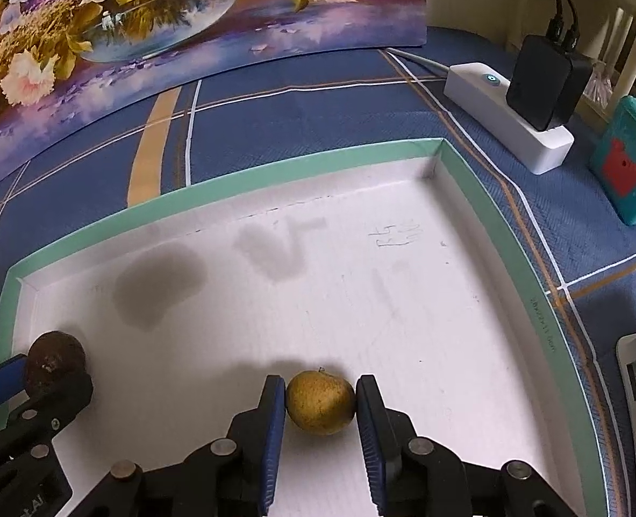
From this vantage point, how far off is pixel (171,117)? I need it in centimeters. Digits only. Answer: 25.2
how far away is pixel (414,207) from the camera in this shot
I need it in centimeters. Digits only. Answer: 18.2
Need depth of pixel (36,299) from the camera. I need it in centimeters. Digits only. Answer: 16.7
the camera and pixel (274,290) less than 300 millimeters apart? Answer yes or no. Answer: Yes
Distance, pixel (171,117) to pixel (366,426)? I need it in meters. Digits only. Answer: 0.280
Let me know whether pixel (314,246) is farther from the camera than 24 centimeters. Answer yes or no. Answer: No
